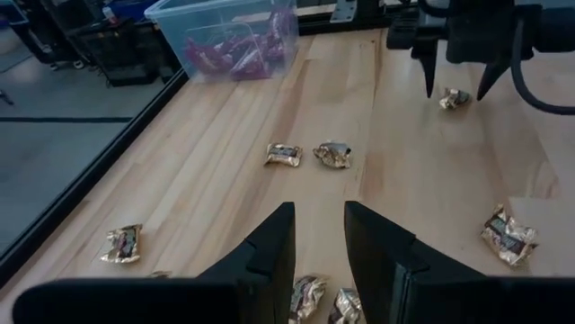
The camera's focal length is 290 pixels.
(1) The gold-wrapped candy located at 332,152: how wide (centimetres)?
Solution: About 4 centimeters, judging by the image.
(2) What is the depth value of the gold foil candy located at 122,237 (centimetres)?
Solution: It's 32 centimeters away.
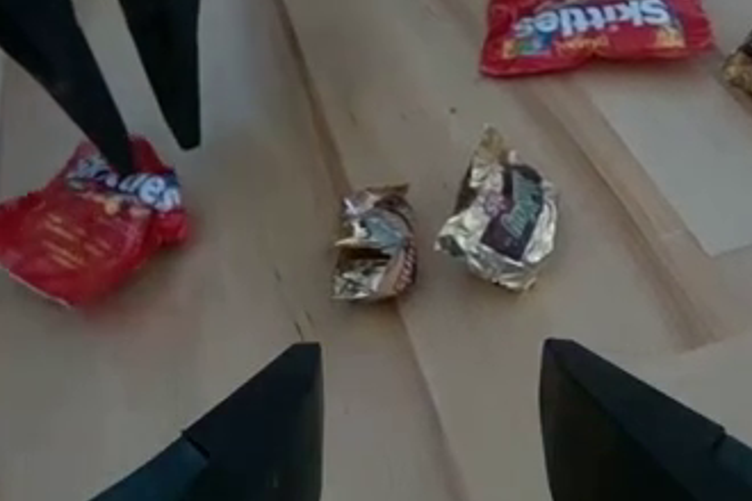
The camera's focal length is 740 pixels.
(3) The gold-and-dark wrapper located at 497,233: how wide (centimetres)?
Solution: About 3 centimeters, judging by the image.
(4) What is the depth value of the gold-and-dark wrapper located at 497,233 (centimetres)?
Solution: It's 22 centimeters away.
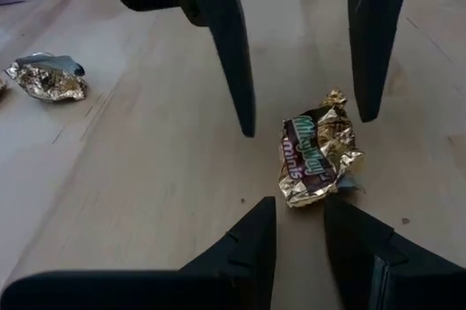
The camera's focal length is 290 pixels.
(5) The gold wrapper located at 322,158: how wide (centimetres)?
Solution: About 3 centimeters, judging by the image.
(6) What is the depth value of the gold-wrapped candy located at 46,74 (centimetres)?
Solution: It's 18 centimeters away.
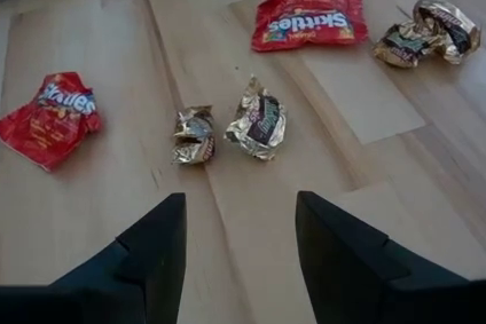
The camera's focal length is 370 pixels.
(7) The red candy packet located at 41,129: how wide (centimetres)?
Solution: About 7 centimeters, judging by the image.
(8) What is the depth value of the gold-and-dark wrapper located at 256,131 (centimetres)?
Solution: It's 22 centimeters away.
